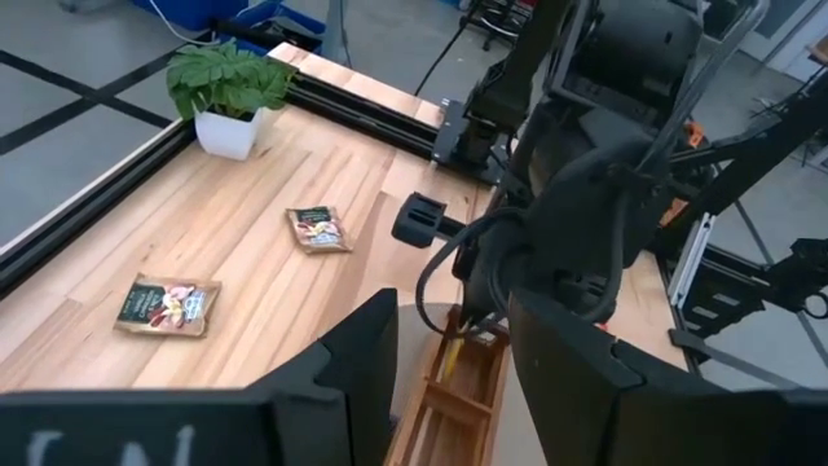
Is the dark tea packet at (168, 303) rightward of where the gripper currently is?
Nope
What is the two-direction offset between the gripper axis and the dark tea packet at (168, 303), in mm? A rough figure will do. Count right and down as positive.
[-241, 134]
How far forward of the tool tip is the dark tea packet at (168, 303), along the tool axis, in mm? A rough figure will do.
244
